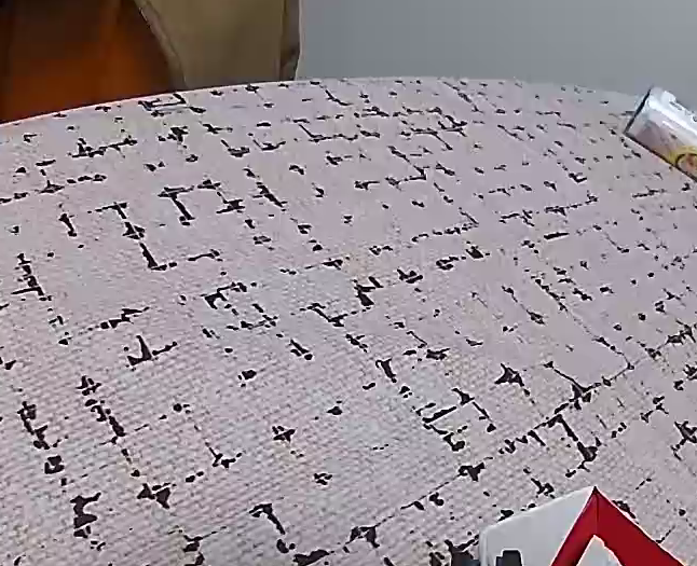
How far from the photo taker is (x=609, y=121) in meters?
0.52

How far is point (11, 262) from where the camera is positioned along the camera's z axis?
8.44 inches

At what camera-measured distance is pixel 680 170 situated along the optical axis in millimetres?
487

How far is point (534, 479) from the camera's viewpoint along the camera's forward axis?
0.682 feet

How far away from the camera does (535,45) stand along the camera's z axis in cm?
116.8

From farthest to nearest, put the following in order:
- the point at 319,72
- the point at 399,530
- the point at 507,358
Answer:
the point at 319,72
the point at 507,358
the point at 399,530

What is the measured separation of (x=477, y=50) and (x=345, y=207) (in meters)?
1.10

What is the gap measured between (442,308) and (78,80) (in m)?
0.45

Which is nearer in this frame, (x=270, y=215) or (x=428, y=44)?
(x=270, y=215)

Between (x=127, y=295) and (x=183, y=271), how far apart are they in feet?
0.08

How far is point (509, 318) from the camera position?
0.27 meters

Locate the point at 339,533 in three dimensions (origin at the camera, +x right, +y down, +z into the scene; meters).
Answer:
(-0.004, 0.068, 0.173)

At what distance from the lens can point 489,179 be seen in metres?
0.36

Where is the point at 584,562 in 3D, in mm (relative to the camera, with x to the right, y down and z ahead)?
(50, 60, 127)

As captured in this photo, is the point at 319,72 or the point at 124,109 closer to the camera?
the point at 124,109

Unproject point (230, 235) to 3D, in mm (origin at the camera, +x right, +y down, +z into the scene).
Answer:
(-46, -19, 257)

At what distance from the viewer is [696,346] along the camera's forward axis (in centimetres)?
30.1

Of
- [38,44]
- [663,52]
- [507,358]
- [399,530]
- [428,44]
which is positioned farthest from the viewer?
[428,44]

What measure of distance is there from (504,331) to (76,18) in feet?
1.50

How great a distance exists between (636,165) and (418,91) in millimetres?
177

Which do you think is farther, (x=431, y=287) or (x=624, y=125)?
(x=624, y=125)

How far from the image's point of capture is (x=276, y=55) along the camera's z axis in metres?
0.57

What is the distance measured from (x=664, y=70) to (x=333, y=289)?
96.8 centimetres
